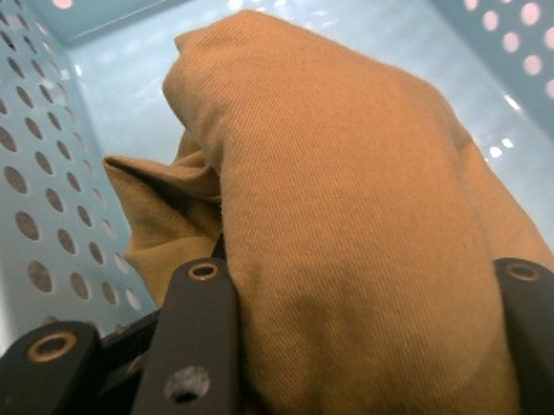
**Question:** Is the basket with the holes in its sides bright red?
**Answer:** No, it's light blue.

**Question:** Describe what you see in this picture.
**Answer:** A bunched-up piece of tan fabric is between the dark fingers of a gripper. Behind it is a light blue plastic basket with rows of holes in its sides.

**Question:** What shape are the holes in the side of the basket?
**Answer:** The holes are round.

**Question:** How much distance lies between the cloth at (350, 199) and the surface at (321, 284), point to point?
**Answer:** Around 1.6 cm, point to point.

